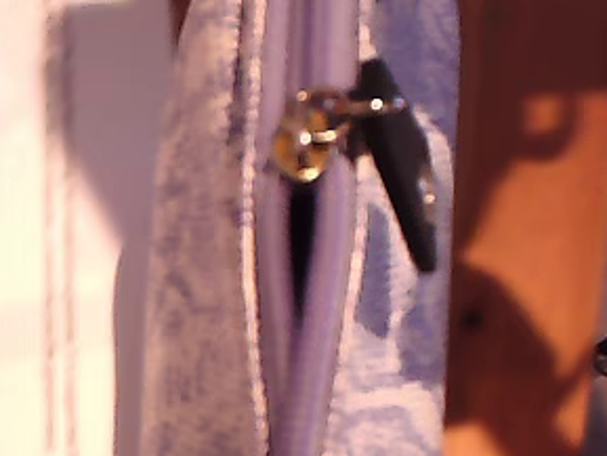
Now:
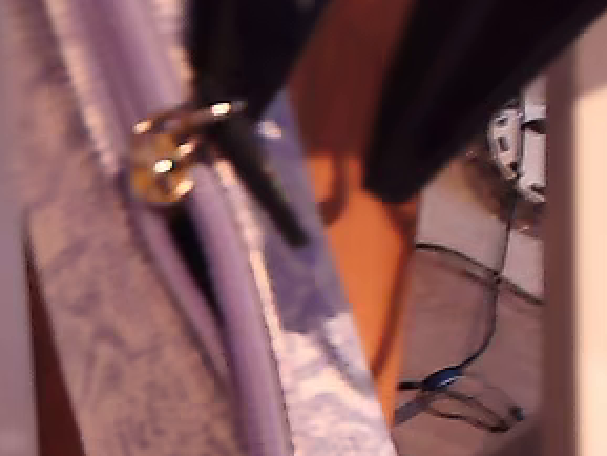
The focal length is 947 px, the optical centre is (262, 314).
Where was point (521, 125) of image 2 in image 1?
out of view
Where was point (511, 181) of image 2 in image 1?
out of view
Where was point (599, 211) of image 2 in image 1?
out of view
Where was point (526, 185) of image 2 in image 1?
out of view
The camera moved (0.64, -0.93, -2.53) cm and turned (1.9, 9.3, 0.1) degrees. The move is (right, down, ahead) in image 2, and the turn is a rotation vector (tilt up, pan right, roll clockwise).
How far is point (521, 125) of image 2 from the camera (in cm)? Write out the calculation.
Match in image 1: out of view, so can't triangulate
Depth: about 127.9 cm
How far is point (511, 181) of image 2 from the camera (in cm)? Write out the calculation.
Match in image 1: out of view, so can't triangulate
Depth: about 125.3 cm
